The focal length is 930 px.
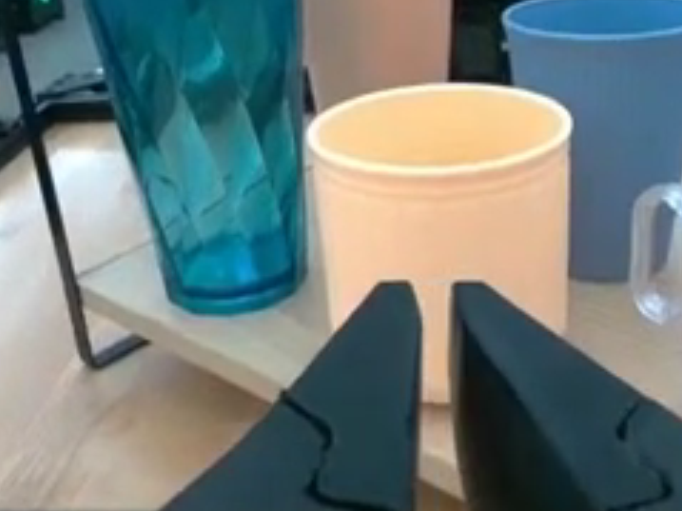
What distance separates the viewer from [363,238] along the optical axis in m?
0.283

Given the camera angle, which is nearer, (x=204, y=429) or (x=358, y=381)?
(x=358, y=381)

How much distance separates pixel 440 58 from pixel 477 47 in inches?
12.83

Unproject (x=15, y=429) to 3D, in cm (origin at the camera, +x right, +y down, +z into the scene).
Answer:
(-13.8, 7.3, 40.2)

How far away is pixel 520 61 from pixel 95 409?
9.17 inches

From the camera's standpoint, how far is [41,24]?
15.919ft

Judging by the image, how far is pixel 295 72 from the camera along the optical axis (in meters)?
0.359

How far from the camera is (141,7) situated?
0.317 meters

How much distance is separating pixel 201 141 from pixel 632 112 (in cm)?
16.0

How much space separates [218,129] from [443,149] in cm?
8.4

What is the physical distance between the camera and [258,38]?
1.101ft

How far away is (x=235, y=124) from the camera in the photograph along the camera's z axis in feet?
1.136

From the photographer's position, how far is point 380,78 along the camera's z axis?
41.4cm

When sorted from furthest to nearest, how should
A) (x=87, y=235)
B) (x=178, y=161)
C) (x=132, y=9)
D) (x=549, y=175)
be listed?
(x=87, y=235)
(x=178, y=161)
(x=132, y=9)
(x=549, y=175)

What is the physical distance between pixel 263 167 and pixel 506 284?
0.390 ft

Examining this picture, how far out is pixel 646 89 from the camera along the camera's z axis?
32.9 cm

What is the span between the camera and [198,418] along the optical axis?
39.7 cm

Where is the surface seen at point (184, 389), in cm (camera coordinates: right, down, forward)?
(-7.0, 5.8, 41.7)

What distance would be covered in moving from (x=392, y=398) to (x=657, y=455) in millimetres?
21

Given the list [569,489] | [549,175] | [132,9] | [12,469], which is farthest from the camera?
[12,469]

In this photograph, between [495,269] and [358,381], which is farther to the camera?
[495,269]

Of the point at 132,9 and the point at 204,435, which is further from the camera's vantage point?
the point at 204,435

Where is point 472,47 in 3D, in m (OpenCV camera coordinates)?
(0.106, -0.170, 0.738)
